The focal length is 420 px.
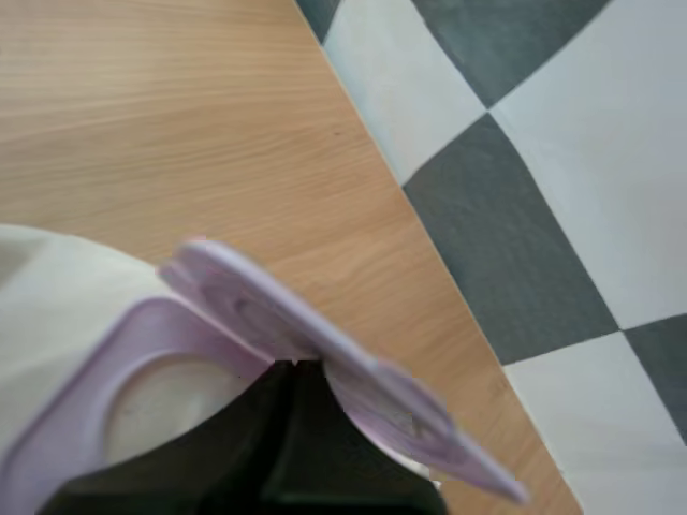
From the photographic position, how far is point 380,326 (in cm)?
26.4

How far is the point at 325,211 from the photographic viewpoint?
0.935 ft

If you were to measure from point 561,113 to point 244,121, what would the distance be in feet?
0.66

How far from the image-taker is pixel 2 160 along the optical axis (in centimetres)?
21.0

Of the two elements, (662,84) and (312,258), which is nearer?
(662,84)

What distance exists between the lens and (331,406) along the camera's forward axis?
88 millimetres

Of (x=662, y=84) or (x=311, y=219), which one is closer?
(x=662, y=84)

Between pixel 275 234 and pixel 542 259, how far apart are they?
0.549 feet

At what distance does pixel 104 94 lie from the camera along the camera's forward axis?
0.830 ft

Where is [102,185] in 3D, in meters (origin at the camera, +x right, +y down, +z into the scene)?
(-0.136, -0.043, 0.230)

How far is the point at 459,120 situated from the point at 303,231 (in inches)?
4.95

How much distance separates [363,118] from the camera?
1.092 ft

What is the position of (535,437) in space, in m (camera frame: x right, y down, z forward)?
(0.130, 0.121, 0.283)

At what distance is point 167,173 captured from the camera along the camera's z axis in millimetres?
251

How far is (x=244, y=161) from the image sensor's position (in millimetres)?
278

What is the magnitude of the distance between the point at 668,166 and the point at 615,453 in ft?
0.56

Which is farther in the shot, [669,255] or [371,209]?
[371,209]

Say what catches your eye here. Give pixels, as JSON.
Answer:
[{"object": "lid", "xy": [267, 311]}]
